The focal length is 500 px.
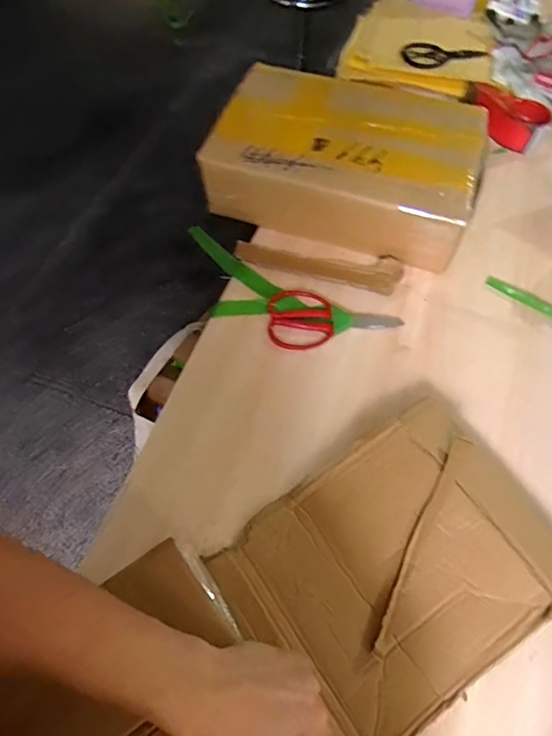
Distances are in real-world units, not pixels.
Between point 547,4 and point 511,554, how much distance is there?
133.3 cm

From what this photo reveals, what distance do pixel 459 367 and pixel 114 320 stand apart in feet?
4.14

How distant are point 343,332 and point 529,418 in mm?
264

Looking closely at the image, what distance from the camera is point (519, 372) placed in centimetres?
68.1

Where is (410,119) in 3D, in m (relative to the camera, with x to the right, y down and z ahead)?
(0.206, -0.380, 0.766)

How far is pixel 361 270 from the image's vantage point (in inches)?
29.83

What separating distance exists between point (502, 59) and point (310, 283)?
0.67m

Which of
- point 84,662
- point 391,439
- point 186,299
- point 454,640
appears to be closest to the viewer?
point 84,662

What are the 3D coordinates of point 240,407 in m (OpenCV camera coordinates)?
(-0.045, 0.050, 0.630)

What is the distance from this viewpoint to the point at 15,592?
0.32 meters

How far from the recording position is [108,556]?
1.751ft

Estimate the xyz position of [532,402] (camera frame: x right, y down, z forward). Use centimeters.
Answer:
(33.7, 4.6, 65.7)

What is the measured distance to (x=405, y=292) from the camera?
73.9cm

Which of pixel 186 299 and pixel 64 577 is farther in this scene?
pixel 186 299

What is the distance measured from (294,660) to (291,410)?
1.012ft

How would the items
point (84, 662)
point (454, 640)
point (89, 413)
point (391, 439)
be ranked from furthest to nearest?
point (89, 413)
point (391, 439)
point (454, 640)
point (84, 662)

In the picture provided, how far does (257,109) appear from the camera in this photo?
0.78m

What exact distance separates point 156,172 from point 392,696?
190.5 centimetres

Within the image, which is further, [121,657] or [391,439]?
[391,439]

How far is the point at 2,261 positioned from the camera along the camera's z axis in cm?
168.8

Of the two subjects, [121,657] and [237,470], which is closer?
[121,657]

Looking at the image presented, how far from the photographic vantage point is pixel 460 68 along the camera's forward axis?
0.98 m

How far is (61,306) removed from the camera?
166.9 centimetres
